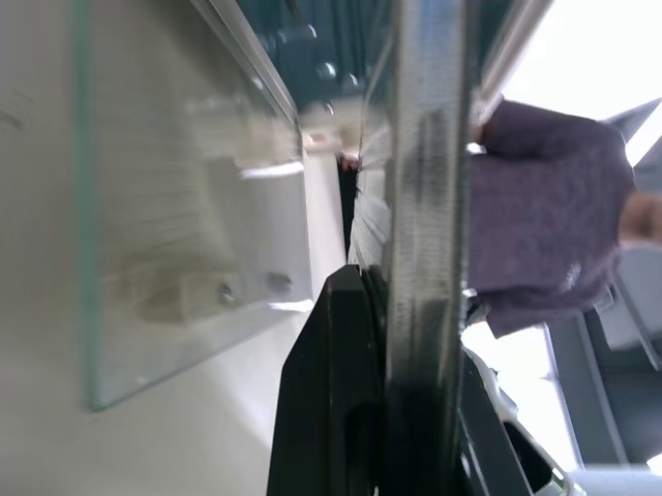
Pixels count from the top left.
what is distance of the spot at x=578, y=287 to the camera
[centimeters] 97.5 cm.
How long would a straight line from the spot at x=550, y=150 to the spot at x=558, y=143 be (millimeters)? 21 mm.
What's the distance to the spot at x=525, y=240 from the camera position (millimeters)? 925 mm.
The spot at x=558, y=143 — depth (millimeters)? 897 mm.
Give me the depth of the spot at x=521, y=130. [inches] 35.4 in.
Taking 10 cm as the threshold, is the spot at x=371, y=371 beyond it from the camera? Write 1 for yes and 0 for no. 0
